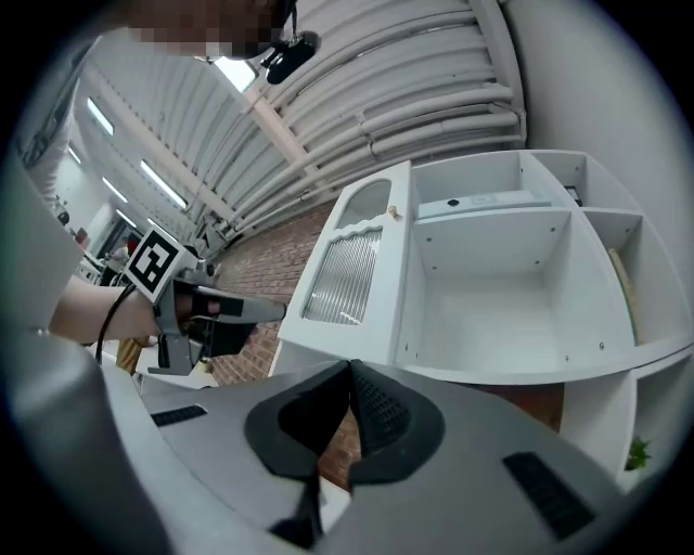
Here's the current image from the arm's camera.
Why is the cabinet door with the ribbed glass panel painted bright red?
It isn't red; the cabinet door with the ribbed panel is white.

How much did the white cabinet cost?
The photo doesn't show what the cabinet cost, so I can't tell.

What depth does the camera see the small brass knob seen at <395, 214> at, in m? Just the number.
0.38

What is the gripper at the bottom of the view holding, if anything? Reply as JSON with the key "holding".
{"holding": null}

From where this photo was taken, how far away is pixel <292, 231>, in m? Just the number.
1.68

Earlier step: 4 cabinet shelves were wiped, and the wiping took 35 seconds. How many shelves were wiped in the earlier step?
4 shelves

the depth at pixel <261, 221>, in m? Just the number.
2.10

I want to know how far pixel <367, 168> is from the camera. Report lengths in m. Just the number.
1.21

